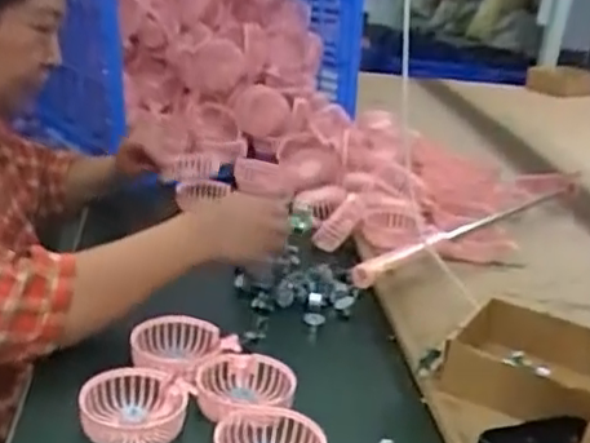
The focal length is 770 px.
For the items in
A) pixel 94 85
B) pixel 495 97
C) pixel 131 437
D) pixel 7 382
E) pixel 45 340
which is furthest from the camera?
pixel 495 97

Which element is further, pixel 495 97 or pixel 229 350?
pixel 495 97

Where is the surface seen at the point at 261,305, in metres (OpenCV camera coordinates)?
(-0.039, 0.098, 0.898)

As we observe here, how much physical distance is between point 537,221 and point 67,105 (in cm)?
78.8

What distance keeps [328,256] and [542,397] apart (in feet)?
1.323

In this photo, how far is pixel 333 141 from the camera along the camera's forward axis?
4.149 feet

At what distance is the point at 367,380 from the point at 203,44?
2.312ft

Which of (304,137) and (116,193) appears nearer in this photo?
(116,193)

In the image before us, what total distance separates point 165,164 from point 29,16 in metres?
0.288

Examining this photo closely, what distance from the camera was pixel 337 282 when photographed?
907 millimetres

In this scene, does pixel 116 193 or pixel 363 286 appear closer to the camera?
pixel 363 286

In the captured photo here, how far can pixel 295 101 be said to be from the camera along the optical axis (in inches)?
53.77

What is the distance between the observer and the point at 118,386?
26.61 inches

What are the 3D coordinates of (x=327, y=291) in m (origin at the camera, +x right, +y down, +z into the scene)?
(0.038, 0.082, 0.899)

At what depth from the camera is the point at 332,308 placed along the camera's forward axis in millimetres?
887

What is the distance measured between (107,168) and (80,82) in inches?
9.69

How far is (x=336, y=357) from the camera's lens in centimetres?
83.0

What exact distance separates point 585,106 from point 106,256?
47.86 inches

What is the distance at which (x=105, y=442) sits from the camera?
61.9 cm

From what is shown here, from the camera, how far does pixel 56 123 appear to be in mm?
1345

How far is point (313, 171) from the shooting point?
1264 mm

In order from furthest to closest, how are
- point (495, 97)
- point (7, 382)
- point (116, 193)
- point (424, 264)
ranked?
1. point (495, 97)
2. point (116, 193)
3. point (424, 264)
4. point (7, 382)

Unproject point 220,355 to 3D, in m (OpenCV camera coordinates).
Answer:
(-0.073, 0.131, 0.743)
